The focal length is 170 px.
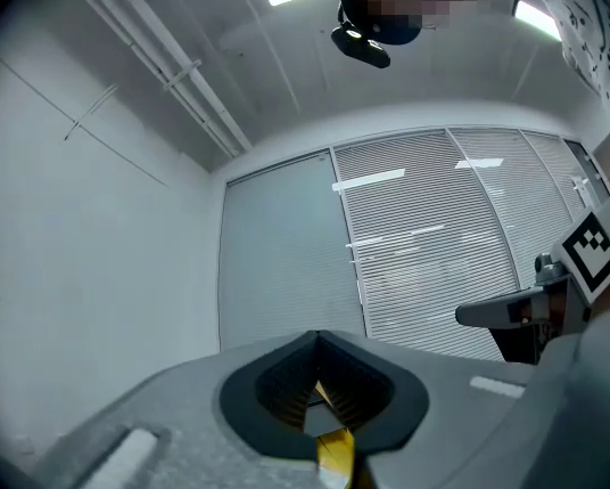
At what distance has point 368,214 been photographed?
3.783 feet

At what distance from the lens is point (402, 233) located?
3.412ft

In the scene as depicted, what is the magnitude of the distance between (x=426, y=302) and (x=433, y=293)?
2.85 inches

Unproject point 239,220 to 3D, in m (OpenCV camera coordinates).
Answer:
(-0.584, -0.214, 1.485)

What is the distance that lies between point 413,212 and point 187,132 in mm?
2396

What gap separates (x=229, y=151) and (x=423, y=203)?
6.532ft

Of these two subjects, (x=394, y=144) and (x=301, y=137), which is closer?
(x=394, y=144)

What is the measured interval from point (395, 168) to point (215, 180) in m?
1.824

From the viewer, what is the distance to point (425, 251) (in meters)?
0.956

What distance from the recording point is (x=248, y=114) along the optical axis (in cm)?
192.3

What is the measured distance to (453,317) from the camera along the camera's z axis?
77.2 cm

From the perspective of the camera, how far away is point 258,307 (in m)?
1.174

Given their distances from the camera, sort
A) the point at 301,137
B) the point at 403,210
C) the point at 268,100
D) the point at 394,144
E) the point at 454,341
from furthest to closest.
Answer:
1. the point at 268,100
2. the point at 301,137
3. the point at 394,144
4. the point at 403,210
5. the point at 454,341

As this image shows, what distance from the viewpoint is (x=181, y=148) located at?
4.821 feet

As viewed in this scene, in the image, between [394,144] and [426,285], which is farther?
[394,144]

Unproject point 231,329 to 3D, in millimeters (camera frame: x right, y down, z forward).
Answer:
(-565, 644, 1178)

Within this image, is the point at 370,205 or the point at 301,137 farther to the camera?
the point at 301,137

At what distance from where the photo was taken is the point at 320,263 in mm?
1146

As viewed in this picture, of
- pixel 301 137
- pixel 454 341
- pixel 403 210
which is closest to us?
pixel 454 341

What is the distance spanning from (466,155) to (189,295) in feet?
8.635

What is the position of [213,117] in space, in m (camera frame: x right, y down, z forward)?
(-0.924, -1.249, 1.388)

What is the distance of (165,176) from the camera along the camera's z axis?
125.2 cm

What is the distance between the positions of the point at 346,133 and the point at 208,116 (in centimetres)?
133.3
